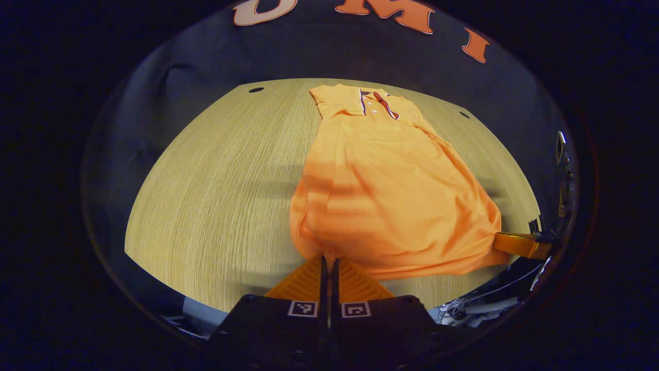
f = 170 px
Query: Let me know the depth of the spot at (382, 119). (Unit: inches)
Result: 12.5
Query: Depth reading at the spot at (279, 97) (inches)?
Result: 15.2
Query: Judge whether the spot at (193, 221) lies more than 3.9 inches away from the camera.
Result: Yes.
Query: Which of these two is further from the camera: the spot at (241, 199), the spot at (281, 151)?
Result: spot at (281, 151)
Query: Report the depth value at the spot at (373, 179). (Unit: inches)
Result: 8.2
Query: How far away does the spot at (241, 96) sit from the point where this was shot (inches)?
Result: 16.4
